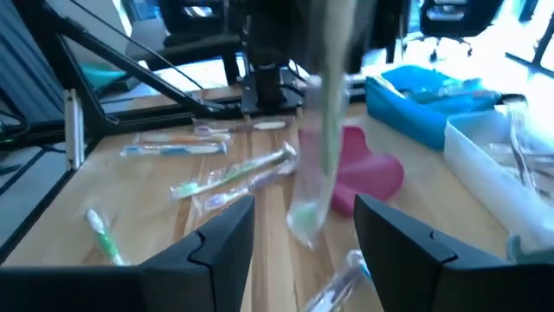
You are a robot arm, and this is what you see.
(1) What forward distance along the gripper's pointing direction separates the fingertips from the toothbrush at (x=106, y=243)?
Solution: approximately 18.8 cm
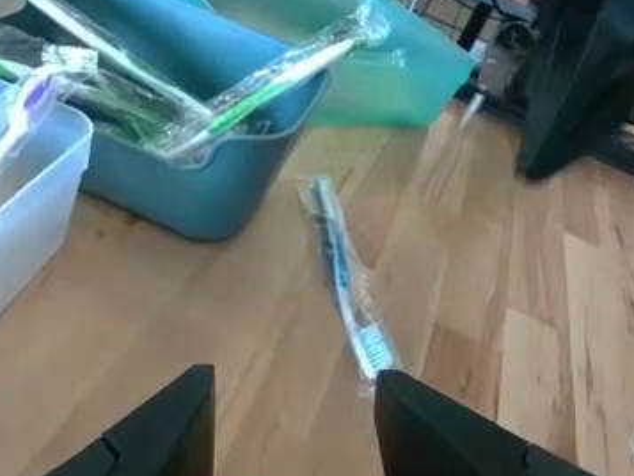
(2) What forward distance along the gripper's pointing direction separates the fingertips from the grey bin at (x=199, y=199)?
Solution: approximately 20.9 cm
